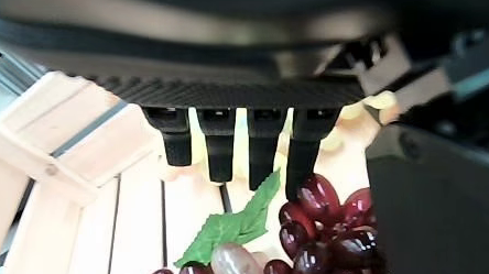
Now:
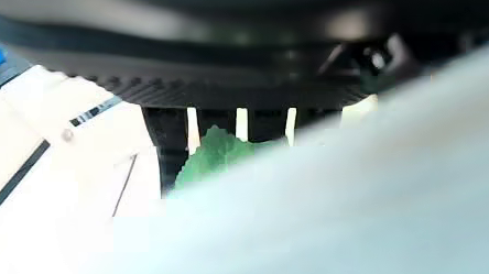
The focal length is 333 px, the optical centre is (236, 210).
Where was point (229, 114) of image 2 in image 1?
on the gripper
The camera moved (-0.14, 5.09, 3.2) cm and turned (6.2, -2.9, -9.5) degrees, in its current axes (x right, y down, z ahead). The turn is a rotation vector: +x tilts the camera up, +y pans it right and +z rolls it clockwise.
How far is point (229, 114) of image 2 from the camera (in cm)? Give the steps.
Match in image 1: it moves with the camera, so can't triangulate
Depth ≈ 10.5 cm
